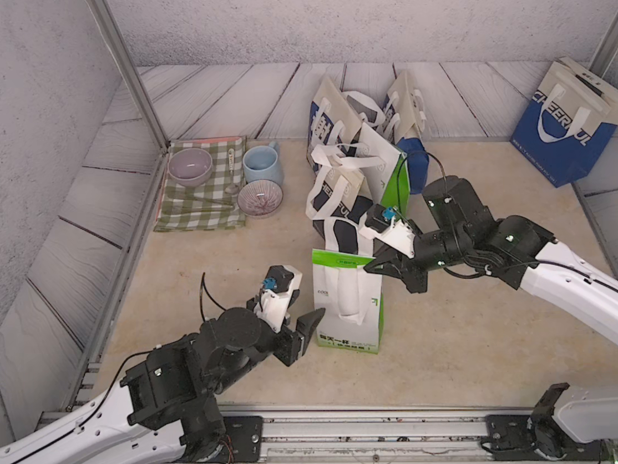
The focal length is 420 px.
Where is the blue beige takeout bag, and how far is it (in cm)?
(573, 111), 99.6 cm
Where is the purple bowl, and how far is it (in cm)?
(190, 168), 113.0 cm
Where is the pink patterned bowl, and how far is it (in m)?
(262, 197), 1.085 m
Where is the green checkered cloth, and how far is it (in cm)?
(214, 203), 109.0 cm
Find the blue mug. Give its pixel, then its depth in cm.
(261, 162), 112.4 cm
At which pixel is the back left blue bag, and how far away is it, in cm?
(332, 119), 102.3 cm
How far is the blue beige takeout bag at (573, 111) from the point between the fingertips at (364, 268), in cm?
66.7
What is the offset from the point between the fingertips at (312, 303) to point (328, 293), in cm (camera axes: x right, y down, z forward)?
2.7, -1.7, 0.0
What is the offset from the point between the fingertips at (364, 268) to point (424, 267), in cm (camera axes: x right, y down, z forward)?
8.5, -2.0, -7.5
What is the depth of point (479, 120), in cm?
123.0
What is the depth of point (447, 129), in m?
1.244
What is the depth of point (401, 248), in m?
0.621
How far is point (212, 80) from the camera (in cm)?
111.8
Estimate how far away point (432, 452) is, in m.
0.736
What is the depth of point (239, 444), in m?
0.735
